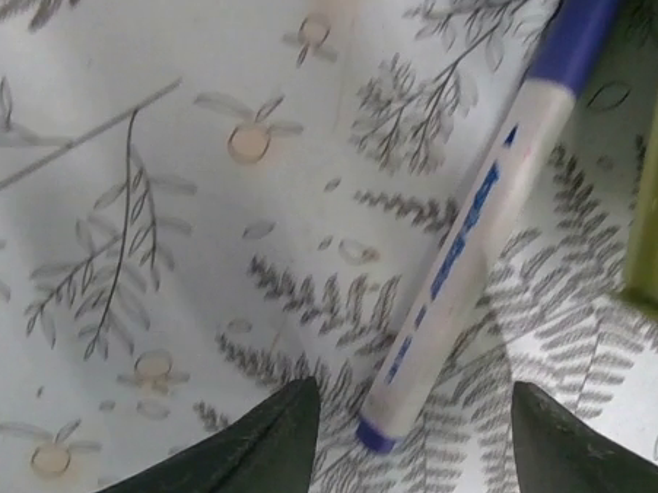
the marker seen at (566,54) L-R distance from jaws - 0.03 m to the right
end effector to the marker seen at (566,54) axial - 0.05 m
